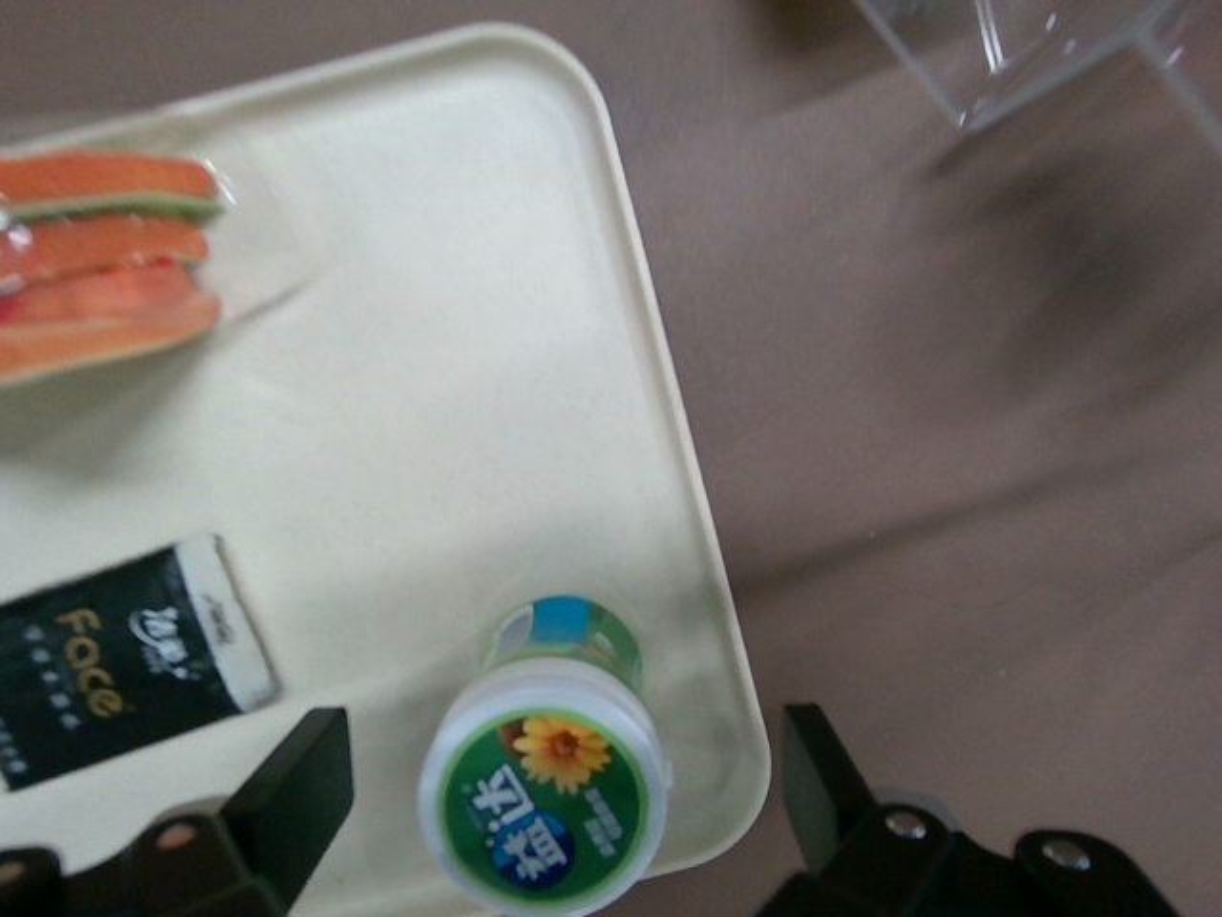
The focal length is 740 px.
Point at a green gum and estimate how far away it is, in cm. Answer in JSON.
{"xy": [543, 784], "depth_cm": 15.8}
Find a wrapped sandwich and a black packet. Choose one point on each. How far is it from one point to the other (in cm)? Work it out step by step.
Wrapped sandwich: at (107, 260), depth ≈ 19.0 cm
Black packet: at (115, 660), depth ≈ 20.8 cm
Gap in the image plane ≈ 11.0 cm
Depth gap = 20.8 − 19.0 = 1.8 cm
Distance = √(gap in the image plane² + depth gap²) = √(11.0² + 1.8²) = 11.1 cm
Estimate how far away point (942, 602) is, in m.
0.244
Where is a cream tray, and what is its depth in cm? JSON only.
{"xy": [440, 383], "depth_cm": 23.2}
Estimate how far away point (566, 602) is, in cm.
23.2
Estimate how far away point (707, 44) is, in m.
0.227
